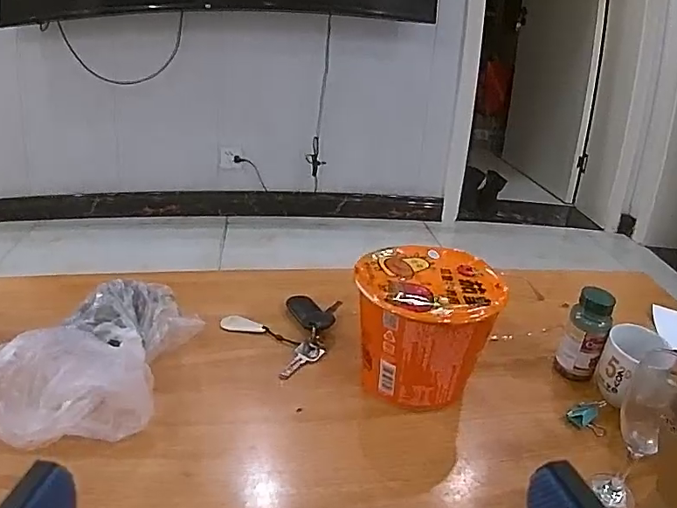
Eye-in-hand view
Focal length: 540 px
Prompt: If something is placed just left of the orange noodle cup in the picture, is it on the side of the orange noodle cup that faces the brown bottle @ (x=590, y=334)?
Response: No.

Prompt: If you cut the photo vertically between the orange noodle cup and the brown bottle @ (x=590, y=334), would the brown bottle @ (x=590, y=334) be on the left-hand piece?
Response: No.

